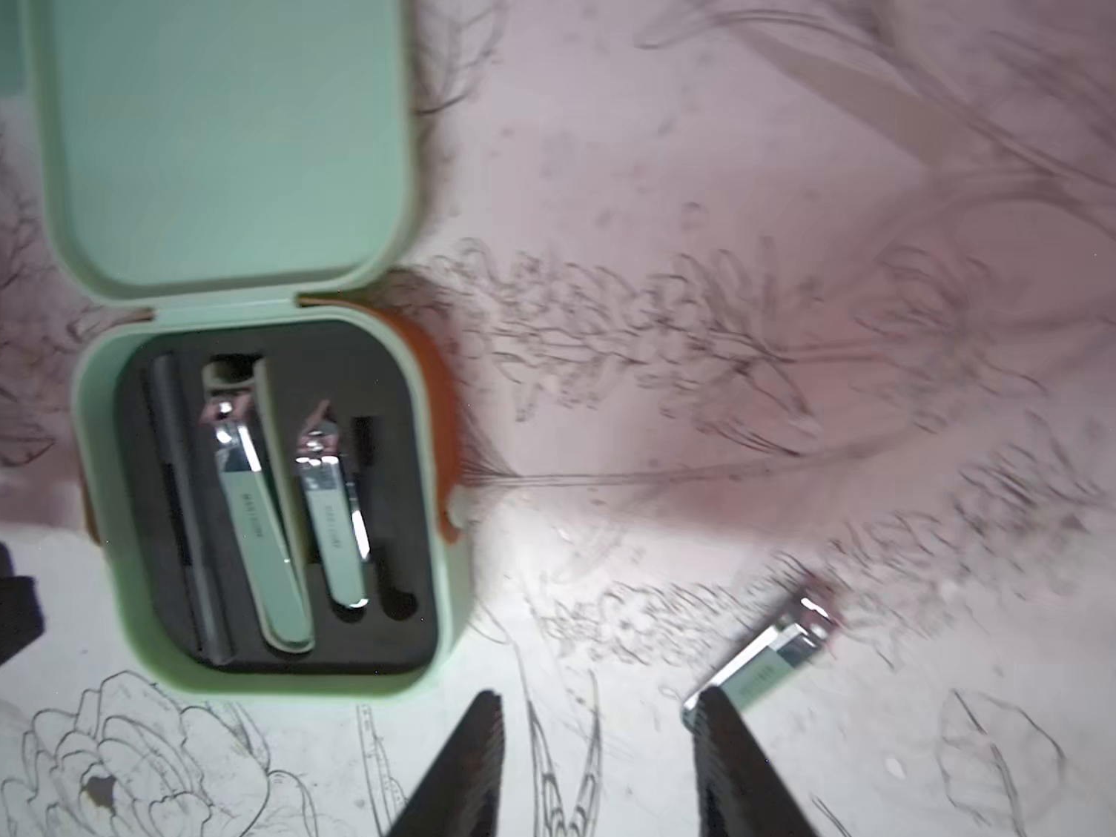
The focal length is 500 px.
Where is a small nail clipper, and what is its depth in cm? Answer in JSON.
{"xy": [331, 492], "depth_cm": 14.3}
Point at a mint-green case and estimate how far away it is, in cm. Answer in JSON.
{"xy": [227, 116], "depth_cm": 14.3}
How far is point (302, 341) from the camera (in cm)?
13.8
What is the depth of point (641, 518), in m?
0.15
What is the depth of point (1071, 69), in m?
0.12
